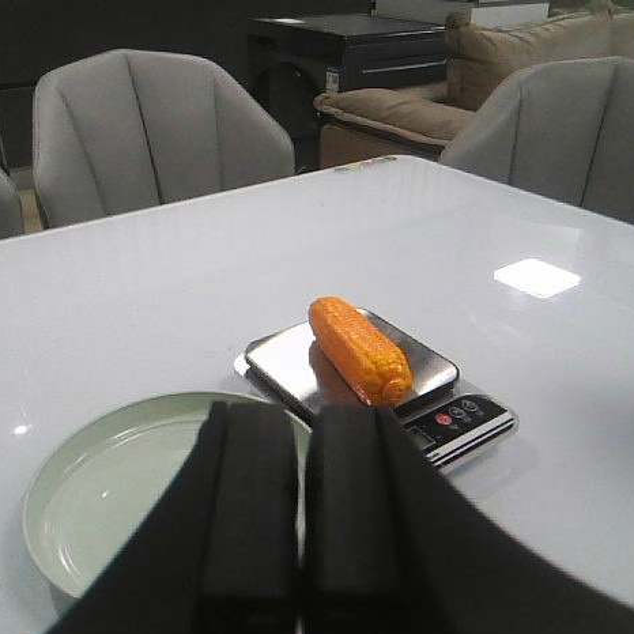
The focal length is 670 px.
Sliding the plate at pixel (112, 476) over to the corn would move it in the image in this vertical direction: up.
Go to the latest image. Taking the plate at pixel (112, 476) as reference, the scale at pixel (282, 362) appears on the right side in the photo.
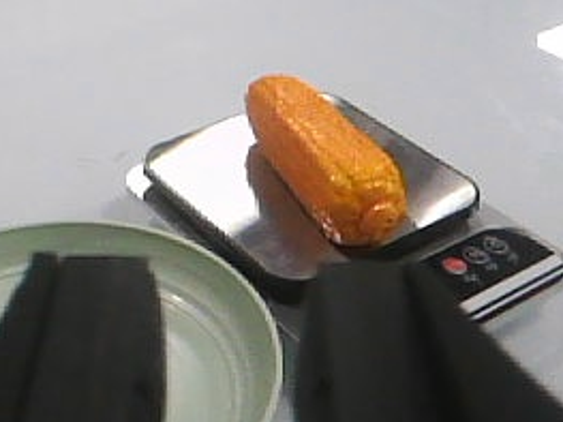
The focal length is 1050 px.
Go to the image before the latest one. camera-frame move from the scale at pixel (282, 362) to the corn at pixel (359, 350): 2.3 inches right, 0.6 inches up and 2.0 inches back
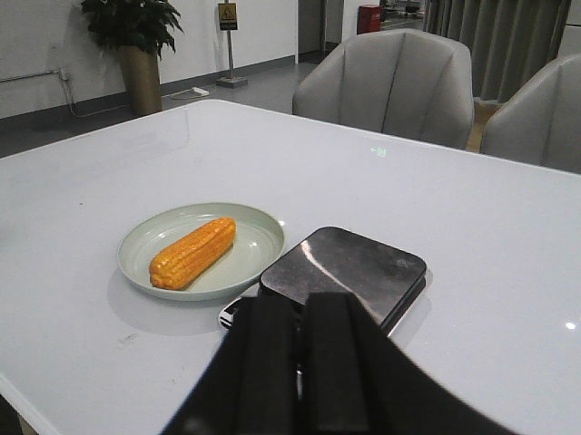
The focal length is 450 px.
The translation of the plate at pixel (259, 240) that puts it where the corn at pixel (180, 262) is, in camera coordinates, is 3.1 inches left, 0.6 inches down and 3.8 inches back.
